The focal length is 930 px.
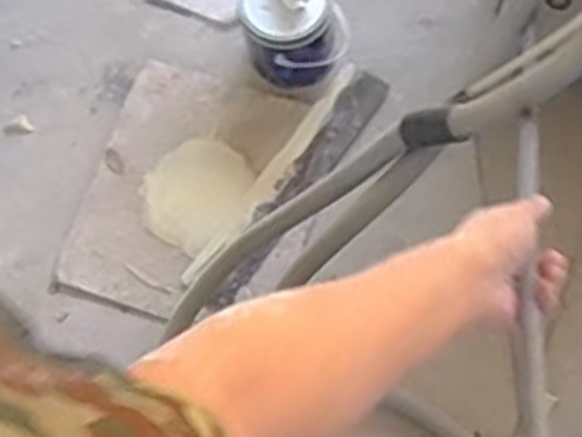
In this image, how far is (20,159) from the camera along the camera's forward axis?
150.9 centimetres

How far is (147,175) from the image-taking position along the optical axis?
4.863 ft

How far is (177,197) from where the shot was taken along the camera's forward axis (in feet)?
4.792

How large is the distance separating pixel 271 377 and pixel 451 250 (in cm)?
18.8

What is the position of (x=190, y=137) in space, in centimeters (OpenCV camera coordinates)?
(-16.0, -13.0, 149.6)

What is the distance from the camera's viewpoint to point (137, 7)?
158.8cm

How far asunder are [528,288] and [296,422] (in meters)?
0.276

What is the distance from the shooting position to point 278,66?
56.80 inches

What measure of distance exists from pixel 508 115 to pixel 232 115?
0.684m

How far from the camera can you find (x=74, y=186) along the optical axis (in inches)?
58.57

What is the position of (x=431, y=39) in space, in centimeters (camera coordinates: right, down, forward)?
(23.3, -29.4, 152.0)

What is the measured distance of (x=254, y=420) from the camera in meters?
0.402

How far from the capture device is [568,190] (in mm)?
1386

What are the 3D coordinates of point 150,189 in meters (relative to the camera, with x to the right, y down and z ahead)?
(-0.221, -0.046, 1.469)

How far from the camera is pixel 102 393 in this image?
0.342 metres
